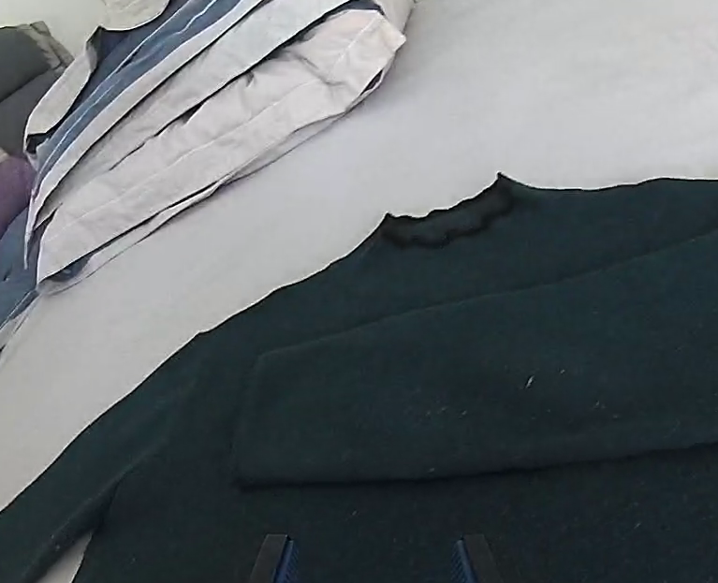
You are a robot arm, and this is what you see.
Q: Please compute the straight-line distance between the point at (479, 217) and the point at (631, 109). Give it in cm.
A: ~18.4 centimeters
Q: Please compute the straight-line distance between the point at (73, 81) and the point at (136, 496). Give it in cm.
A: ~87.0 centimeters
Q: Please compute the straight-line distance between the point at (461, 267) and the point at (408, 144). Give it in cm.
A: ~25.9 centimeters
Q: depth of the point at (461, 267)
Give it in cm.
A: ~33.8 centimeters
